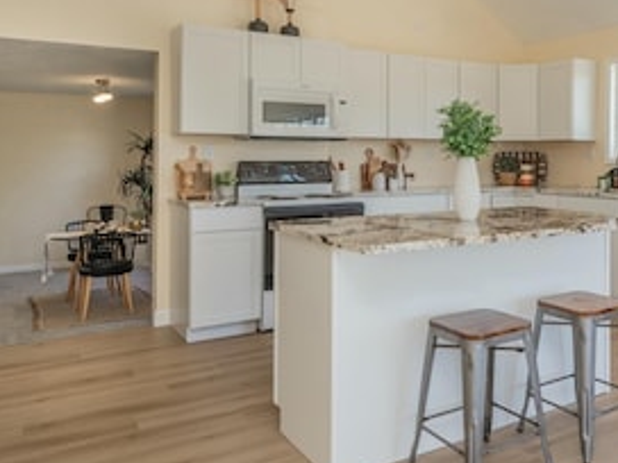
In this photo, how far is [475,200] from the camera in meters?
2.84

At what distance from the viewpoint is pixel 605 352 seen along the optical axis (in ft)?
11.0

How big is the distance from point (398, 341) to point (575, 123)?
3703 mm

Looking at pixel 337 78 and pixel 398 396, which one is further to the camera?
pixel 337 78

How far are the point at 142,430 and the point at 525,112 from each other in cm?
423

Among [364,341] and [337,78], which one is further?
[337,78]

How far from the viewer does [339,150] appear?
593 cm

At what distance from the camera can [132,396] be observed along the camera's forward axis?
386cm

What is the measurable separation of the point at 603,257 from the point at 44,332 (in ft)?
12.9

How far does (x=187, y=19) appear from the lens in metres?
5.17

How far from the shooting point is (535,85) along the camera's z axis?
19.2 ft

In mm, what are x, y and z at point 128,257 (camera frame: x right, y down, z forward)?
(-1418, 184, 6095)

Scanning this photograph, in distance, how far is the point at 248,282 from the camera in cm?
488

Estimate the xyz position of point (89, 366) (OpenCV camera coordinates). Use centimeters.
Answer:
(-122, 77, 443)

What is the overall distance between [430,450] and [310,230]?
109cm

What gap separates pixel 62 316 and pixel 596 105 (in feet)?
15.7

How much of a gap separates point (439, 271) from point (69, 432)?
6.09 ft

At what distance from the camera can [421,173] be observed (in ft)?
20.3

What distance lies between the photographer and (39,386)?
4105mm

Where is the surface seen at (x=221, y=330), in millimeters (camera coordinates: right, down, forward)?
(-536, 663, 4926)
